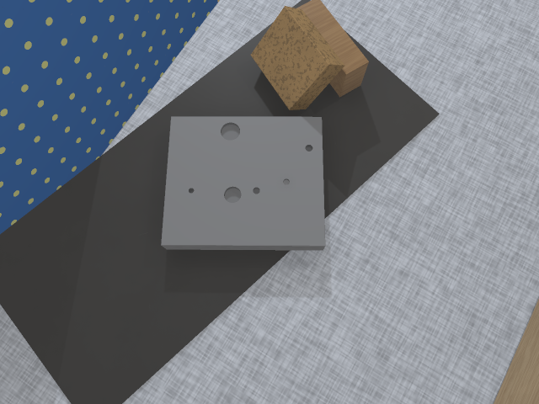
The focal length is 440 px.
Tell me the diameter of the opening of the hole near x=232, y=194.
20 mm

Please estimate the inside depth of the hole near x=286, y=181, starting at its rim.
3 mm

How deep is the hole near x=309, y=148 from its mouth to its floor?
8 mm

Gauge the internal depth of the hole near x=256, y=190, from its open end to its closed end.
6 mm

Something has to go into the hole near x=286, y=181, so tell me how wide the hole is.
8 mm

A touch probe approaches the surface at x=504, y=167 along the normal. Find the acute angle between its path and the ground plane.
90°

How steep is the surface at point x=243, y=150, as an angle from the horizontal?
0°

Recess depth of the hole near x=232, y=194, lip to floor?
6 mm

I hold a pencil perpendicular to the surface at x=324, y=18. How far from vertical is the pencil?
0°

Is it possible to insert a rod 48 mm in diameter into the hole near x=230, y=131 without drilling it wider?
Nope

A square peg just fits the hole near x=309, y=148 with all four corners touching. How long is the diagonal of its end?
9 mm

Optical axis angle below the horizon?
74°

